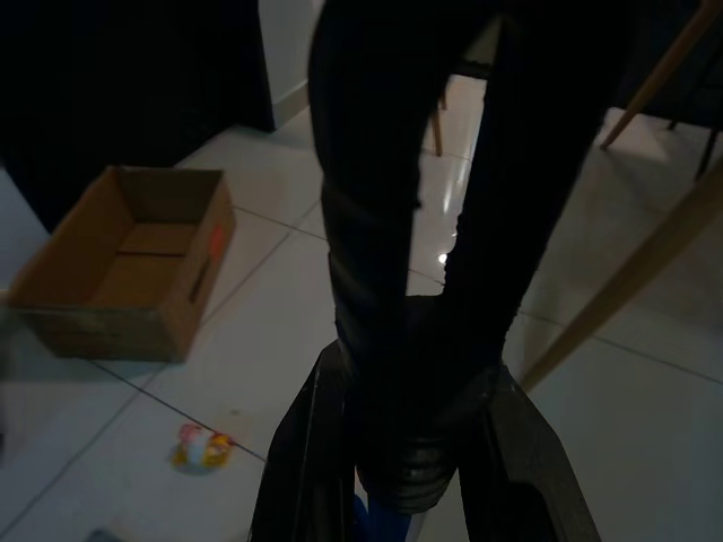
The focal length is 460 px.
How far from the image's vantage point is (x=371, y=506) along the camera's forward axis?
0.089m

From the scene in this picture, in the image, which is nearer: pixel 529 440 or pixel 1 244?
pixel 529 440

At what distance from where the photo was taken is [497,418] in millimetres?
73

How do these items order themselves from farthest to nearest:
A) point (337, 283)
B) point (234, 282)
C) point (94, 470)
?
point (234, 282) → point (94, 470) → point (337, 283)

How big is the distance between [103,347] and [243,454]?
371mm

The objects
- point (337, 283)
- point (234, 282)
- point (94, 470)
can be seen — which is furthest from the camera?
point (234, 282)

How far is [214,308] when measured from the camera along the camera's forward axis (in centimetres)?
106.1

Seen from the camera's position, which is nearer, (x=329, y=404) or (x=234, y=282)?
(x=329, y=404)

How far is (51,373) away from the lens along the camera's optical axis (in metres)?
0.942

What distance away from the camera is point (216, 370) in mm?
952

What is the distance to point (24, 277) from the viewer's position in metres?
0.876

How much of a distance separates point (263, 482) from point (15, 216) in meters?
1.123

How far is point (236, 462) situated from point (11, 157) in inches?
29.13

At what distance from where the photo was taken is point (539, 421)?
0.075 m

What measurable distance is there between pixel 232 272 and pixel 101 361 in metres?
0.344

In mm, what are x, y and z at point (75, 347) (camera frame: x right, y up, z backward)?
(-585, -161, -933)

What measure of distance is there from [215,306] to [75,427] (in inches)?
14.03

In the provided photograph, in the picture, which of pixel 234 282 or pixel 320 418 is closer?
pixel 320 418

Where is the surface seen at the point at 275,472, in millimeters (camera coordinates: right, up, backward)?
(-13, -30, -67)

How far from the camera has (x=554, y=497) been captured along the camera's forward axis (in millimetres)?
63

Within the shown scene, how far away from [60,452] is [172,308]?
32.5 cm

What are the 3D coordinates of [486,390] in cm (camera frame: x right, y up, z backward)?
(1.9, -1.8, -6.9)

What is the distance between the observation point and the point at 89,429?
0.867 metres
